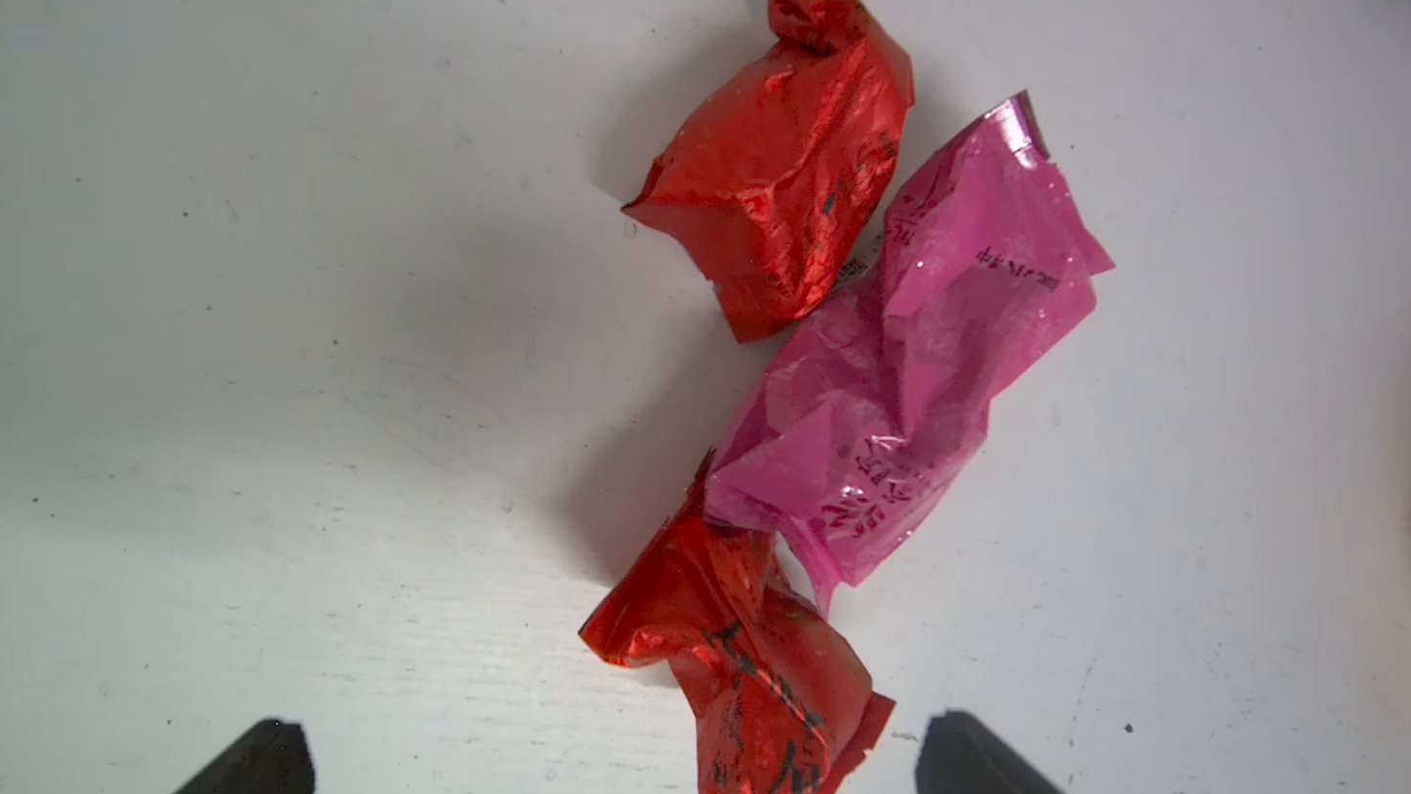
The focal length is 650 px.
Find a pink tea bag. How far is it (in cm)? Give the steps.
Pixel: (852, 440)
Edge pixels: (772, 530), (1059, 171)
Apparent size = √((1059 - 772)² + (530 - 171)²) = 460 px
True size ≈ 11.3 cm
Distance from the camera = focal length × true size / apparent size = 650 × 11.3 / 460 = 16.0 cm
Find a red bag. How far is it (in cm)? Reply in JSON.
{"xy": [775, 170], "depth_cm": 15.0}
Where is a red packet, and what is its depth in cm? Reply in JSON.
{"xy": [704, 609], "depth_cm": 14.5}
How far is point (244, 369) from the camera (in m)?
0.156
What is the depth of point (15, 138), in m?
0.143
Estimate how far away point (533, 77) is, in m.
0.167
